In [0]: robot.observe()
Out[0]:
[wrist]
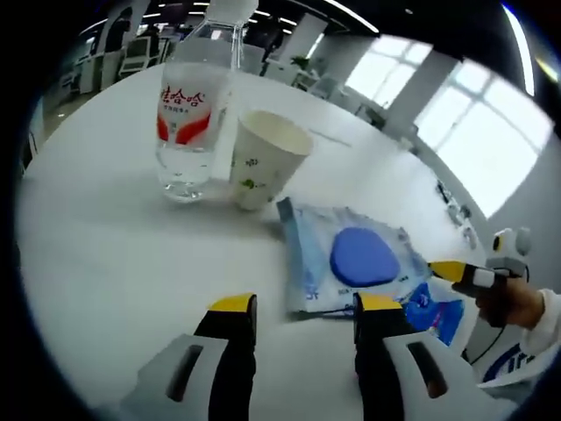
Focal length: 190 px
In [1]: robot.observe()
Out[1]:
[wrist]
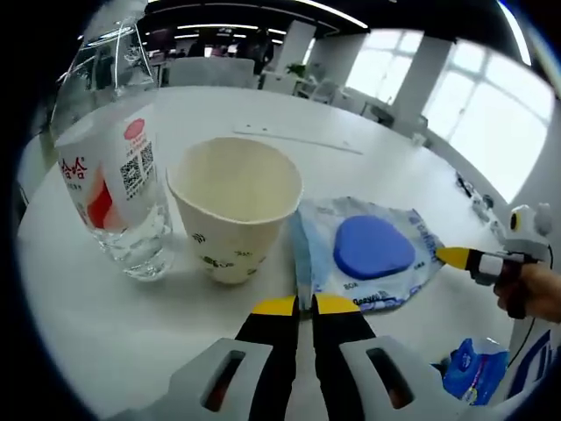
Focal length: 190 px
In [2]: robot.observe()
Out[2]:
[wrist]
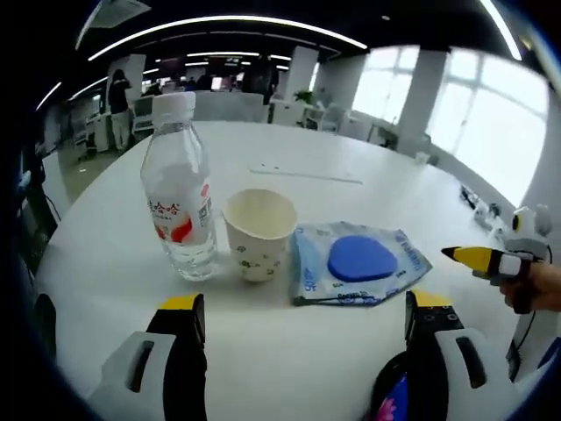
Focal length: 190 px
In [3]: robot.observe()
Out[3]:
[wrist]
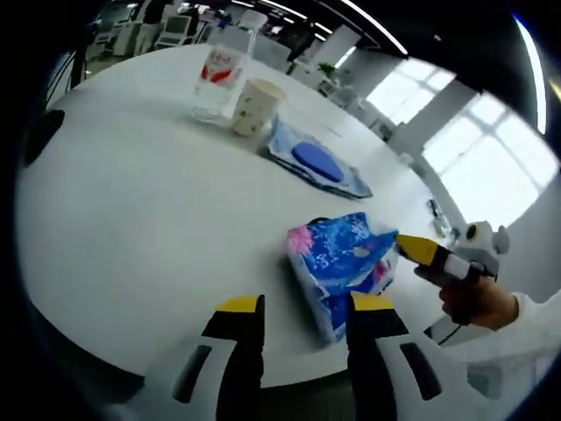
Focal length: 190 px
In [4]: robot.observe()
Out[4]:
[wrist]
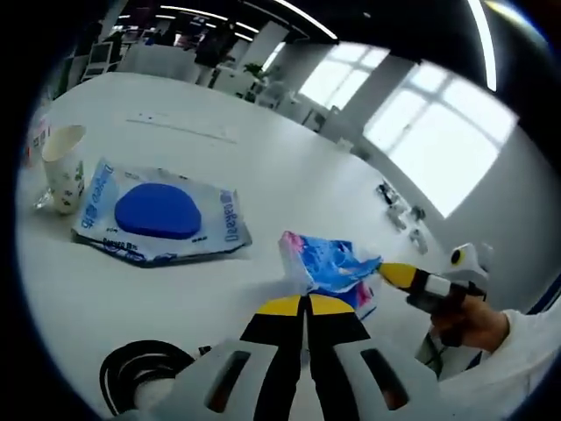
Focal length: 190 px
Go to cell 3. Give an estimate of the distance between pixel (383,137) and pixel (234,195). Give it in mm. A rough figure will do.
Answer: 3094 mm
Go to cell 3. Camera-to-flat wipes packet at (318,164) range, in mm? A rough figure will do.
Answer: 309 mm
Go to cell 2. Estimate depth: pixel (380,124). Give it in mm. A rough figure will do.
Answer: 2952 mm
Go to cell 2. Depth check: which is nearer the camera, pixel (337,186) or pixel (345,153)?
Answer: pixel (337,186)
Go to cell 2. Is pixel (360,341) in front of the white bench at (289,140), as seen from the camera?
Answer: yes
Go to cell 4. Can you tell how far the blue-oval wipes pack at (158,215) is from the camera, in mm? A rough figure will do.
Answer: 161 mm
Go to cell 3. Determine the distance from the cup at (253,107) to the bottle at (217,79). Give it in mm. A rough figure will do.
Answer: 66 mm
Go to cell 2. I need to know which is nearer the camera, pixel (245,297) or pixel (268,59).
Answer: pixel (245,297)
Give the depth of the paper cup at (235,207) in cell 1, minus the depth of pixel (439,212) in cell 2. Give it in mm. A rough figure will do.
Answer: -346 mm
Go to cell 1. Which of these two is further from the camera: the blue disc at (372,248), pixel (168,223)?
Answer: the blue disc at (372,248)
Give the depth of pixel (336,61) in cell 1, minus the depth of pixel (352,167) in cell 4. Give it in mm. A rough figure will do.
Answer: 2487 mm
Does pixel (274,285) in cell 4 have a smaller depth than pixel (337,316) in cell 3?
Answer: no
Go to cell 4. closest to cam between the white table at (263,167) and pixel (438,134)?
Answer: the white table at (263,167)
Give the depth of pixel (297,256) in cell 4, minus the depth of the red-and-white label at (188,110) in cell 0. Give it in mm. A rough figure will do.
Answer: 56 mm
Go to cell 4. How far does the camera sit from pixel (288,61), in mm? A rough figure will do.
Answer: 3950 mm
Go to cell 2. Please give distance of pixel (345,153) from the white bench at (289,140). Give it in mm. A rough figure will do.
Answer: 227 mm
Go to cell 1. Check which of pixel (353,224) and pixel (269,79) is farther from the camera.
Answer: pixel (269,79)
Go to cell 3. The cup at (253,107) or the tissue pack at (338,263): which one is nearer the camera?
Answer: the tissue pack
